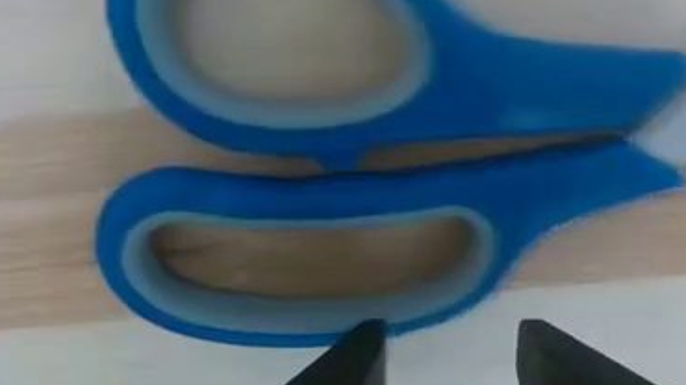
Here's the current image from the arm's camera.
The distance from the camera to the spot at pixel column 112, row 99 is 4 inches.
The camera sees the blue-handled scissors @ column 421, row 189 at a depth of 4 inches.
The Euclidean distance from the blue-handled scissors @ column 421, row 189 to the spot at pixel column 368, row 26 measures 1 inch.
